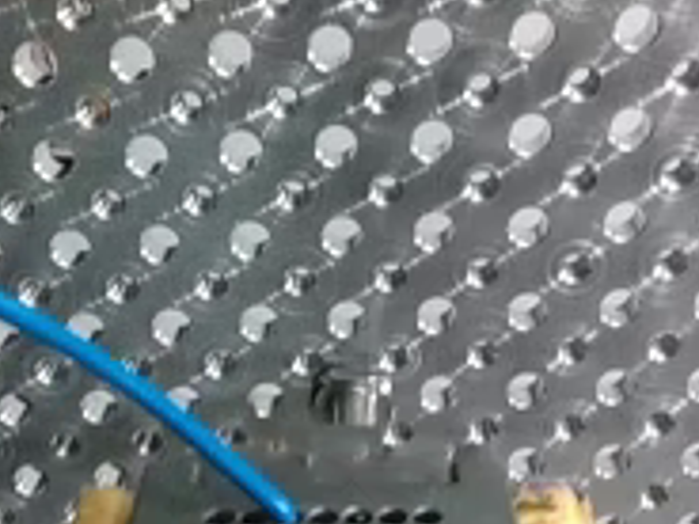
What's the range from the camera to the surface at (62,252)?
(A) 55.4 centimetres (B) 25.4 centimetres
(B)
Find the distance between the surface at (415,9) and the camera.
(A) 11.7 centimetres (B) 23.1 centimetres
(B)
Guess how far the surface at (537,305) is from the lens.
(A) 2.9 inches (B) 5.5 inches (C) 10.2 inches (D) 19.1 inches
(C)
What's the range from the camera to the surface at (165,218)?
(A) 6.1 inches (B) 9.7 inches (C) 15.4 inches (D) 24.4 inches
(B)
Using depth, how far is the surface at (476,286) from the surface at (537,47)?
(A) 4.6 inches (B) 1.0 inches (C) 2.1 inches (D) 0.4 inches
(C)
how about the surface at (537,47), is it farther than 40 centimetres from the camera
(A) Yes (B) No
(B)
